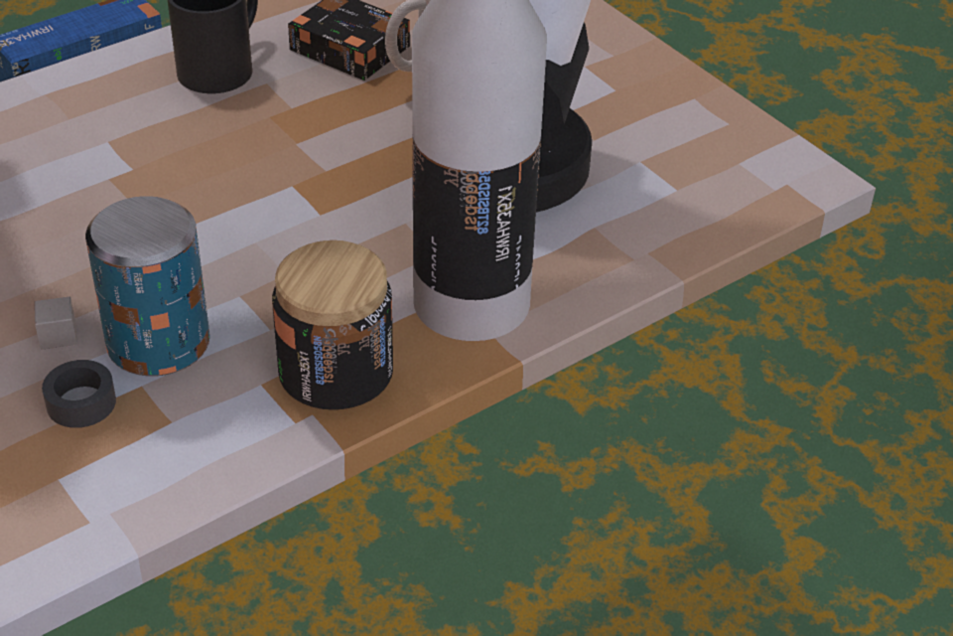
sensor-to-pixel column 399, row 20 distance (cm) ... 130.9
sensor-to-pixel column 336, row 350 distance (cm) ... 103.3
sensor-to-jar seen at column 333, row 325 distance (cm) ... 102.2
